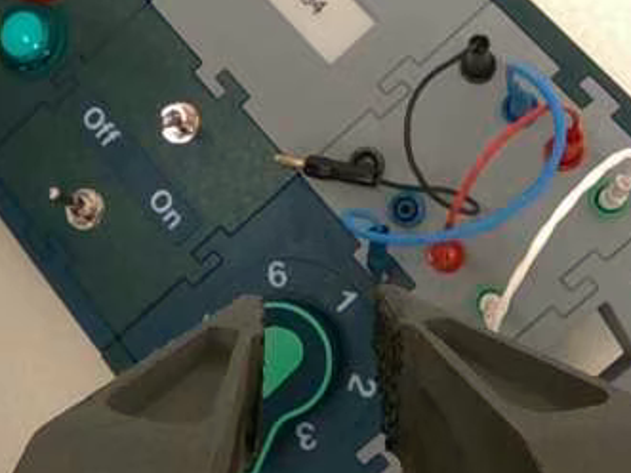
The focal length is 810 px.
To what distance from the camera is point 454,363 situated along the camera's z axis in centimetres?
10.2

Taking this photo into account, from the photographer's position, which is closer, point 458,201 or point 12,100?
point 458,201

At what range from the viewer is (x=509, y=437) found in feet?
0.28

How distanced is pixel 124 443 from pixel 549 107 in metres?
0.23

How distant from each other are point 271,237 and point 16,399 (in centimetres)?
19.9

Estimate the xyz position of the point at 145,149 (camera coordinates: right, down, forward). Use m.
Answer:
(-0.070, -0.036, 0.332)

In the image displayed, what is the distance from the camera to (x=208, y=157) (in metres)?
0.33

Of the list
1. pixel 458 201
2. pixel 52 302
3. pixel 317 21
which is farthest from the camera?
pixel 52 302

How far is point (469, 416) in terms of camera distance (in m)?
0.10

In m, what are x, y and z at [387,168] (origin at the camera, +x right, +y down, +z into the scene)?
(0.028, -0.027, 0.313)

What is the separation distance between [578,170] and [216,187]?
0.14 meters

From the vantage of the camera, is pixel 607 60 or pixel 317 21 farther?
pixel 607 60

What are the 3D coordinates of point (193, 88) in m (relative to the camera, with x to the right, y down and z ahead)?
(-0.050, -0.061, 0.329)

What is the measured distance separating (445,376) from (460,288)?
20.6 cm

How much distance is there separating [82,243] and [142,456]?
0.880 ft

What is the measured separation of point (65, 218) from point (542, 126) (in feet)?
0.64

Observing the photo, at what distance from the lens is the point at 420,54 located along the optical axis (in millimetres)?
313

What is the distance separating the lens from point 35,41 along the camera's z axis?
1.098 feet

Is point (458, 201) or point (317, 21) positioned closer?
point (458, 201)

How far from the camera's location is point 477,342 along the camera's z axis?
0.11 m

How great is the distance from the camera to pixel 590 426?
0.09 meters

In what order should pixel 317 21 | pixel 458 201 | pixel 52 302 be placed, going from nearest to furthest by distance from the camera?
pixel 458 201 → pixel 317 21 → pixel 52 302

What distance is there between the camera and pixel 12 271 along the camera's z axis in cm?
43.4
